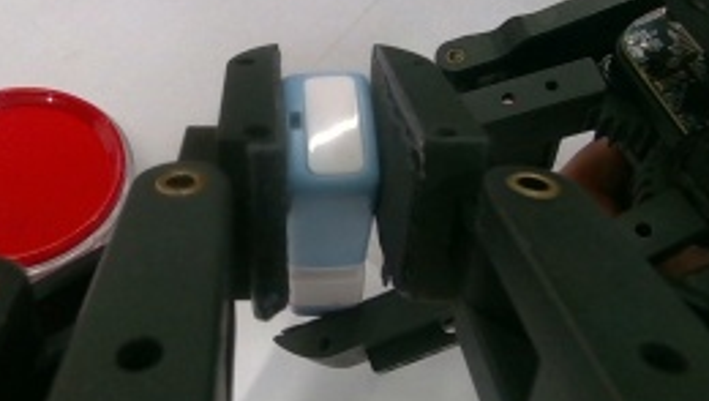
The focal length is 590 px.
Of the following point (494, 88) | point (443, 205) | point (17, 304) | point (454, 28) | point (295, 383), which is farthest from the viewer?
point (454, 28)

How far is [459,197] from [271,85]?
0.118 ft

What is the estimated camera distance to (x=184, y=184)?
0.08 m

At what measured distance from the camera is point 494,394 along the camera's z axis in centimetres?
7.8

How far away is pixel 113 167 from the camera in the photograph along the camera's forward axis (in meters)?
0.20

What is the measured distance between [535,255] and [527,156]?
0.10 m

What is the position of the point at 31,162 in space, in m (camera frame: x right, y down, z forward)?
(-0.111, -0.013, 0.191)

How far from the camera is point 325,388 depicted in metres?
0.19

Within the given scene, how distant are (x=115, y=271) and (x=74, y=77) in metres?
0.20

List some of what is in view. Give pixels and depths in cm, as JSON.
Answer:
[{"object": "small stamp", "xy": [325, 195], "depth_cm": 9.9}]

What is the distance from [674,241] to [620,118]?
32 mm

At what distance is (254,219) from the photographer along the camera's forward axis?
86 millimetres

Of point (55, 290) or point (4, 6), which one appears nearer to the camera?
point (55, 290)

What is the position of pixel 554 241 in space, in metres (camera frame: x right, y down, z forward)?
(0.022, 0.004, 0.070)

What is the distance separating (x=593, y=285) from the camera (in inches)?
2.53

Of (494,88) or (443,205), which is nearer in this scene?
(443,205)

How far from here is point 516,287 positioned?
7.1 cm

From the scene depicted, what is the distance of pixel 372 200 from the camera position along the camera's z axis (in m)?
0.10
